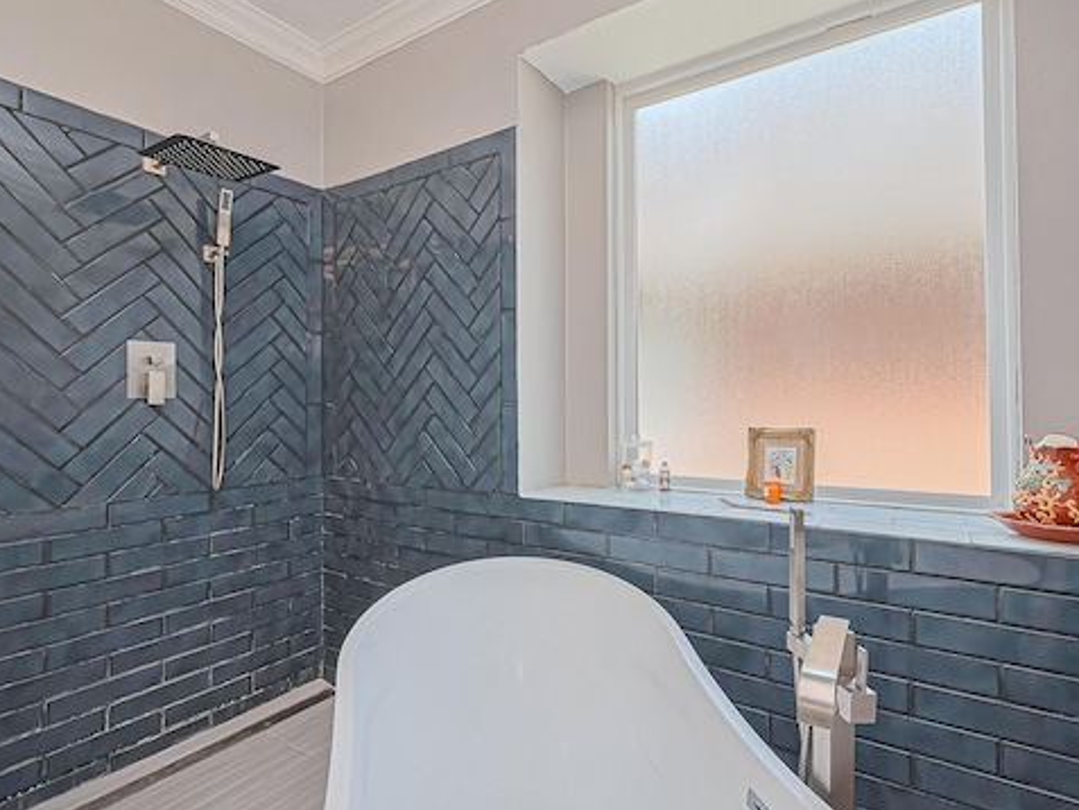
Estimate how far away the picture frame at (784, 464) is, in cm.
173.1
